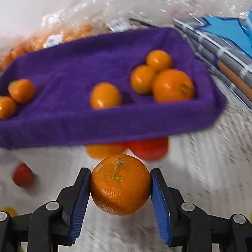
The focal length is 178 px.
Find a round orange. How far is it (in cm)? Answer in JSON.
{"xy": [120, 187], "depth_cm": 9.8}
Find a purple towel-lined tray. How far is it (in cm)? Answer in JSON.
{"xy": [88, 128], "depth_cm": 16.4}
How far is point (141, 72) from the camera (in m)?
0.195
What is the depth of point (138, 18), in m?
0.318
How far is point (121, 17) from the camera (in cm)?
32.7
